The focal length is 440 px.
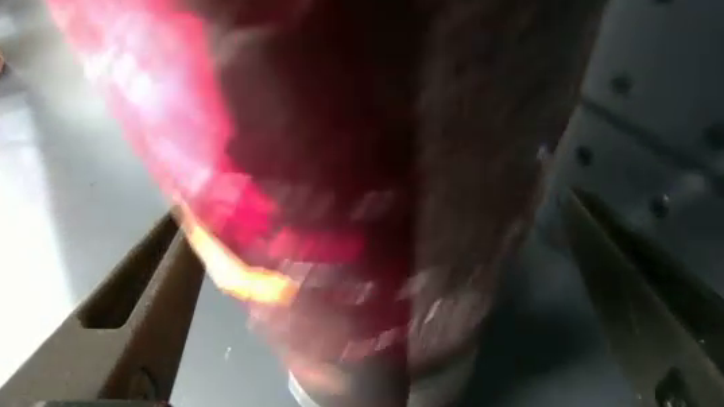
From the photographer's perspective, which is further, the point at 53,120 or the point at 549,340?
the point at 53,120

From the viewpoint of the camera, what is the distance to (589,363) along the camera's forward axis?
0.510 feet

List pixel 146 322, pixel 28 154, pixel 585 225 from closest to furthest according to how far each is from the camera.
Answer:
pixel 146 322
pixel 585 225
pixel 28 154

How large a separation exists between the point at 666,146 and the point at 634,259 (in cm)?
3.7

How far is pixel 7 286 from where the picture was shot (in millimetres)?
197

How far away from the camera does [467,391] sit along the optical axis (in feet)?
0.507

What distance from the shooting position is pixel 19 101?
0.904ft

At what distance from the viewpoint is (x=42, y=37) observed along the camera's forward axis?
31.5 cm

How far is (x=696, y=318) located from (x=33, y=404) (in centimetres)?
10.7

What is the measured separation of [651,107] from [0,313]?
25.2cm

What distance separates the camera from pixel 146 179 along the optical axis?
0.228 metres

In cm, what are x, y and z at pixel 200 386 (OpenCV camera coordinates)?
(-6.0, 6.8, 16.2)

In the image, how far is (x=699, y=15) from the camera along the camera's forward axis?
0.089m

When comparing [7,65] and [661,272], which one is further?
[7,65]

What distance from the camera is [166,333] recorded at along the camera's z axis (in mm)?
87

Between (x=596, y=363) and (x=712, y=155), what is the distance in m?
0.087

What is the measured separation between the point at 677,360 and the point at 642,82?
0.217ft

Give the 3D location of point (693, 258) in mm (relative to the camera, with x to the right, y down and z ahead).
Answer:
(88, 15, 116)

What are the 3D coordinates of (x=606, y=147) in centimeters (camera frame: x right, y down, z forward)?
(7.0, -1.6, 12.5)

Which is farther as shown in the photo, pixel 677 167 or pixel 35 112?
pixel 35 112

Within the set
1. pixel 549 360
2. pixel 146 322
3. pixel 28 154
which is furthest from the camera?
pixel 28 154

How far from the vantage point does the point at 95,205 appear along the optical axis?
22.1 centimetres

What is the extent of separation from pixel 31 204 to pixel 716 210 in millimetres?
283
